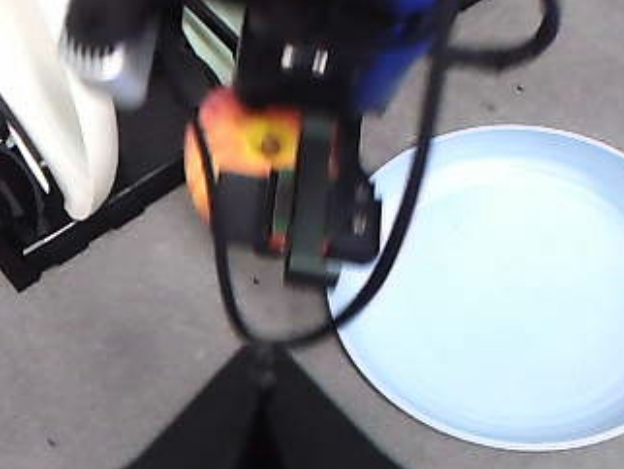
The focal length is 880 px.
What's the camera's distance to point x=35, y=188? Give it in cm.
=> 55.3 cm.
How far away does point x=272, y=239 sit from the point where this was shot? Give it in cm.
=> 31.9 cm.
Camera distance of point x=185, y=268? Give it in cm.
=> 53.2 cm.
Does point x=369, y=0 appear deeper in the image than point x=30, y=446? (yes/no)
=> No.
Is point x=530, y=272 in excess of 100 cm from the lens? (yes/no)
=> No.
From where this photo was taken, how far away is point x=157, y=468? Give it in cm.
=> 9.2 cm.
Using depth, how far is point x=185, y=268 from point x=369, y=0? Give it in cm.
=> 31.1 cm.
